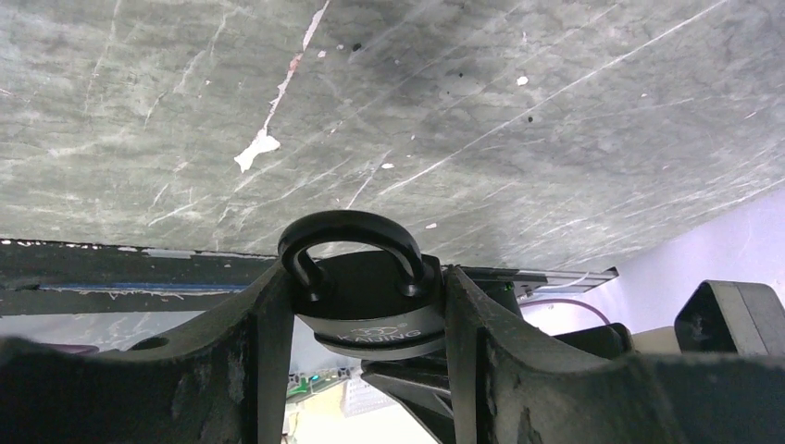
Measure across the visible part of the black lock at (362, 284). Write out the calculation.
True size ≈ 4.7 cm
Endpoints: (302, 289), (440, 279)
Apparent size = √((440 - 302)² + (289 - 279)²) = 138 px
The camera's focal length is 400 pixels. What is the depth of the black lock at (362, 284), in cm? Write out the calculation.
Depth = focal length · true size / apparent size = 400 · 4.7 / 138 = 13.6 cm
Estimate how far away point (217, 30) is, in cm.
15.8
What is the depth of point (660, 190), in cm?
40.2
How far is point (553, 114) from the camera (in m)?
0.253
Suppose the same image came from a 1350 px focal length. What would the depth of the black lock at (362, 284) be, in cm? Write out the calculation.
Depth = focal length · true size / apparent size = 1350 · 4.7 / 138 = 46.0 cm
